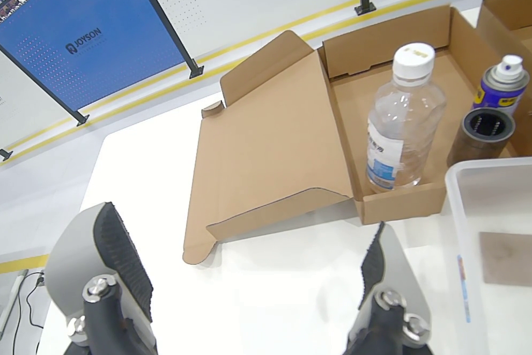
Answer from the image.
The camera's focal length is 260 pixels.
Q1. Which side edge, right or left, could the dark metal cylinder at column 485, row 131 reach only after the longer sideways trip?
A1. left

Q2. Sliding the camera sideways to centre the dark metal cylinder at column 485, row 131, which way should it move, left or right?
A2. right

